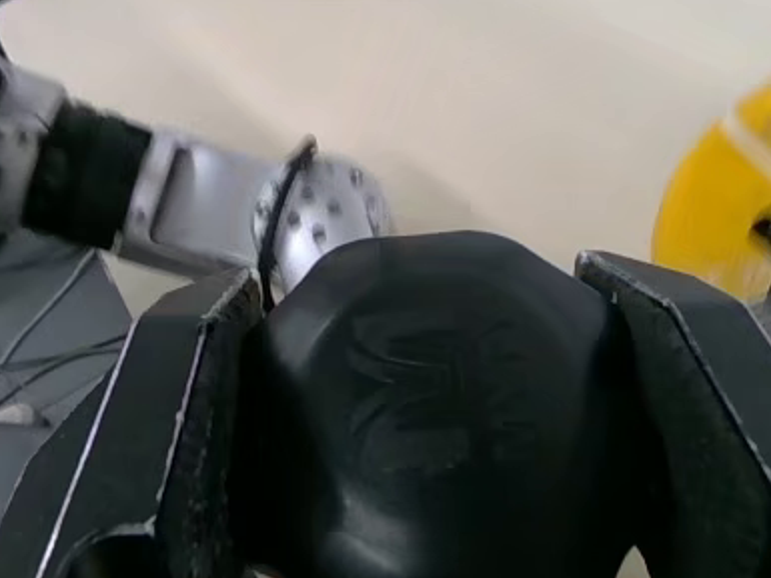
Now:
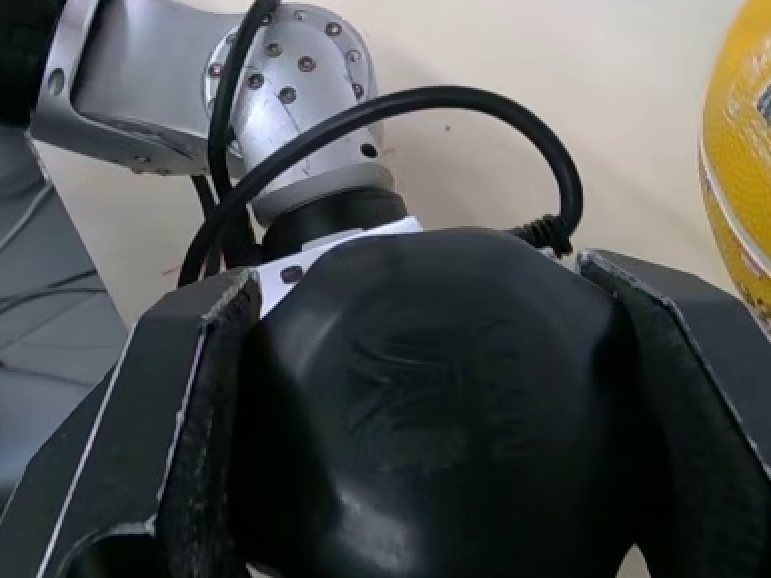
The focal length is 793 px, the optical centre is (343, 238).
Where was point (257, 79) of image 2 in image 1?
[294, 218]
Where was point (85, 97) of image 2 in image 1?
[160, 230]
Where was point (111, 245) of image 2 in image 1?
hidden
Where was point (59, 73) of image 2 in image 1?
[140, 212]
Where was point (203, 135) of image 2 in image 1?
[251, 260]
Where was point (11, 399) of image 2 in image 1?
hidden
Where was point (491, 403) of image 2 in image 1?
on the gripper
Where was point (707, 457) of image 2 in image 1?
on the gripper
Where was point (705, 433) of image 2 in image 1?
on the gripper
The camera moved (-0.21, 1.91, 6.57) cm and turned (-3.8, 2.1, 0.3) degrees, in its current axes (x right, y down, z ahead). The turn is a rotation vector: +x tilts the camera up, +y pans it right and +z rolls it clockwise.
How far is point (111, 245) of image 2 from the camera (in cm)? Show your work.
Same point in image 1: hidden, so can't triangulate
Depth by eye ~ 35.1 cm
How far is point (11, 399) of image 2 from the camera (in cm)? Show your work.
Same point in image 1: hidden, so can't triangulate
Depth by eye ~ 44.3 cm
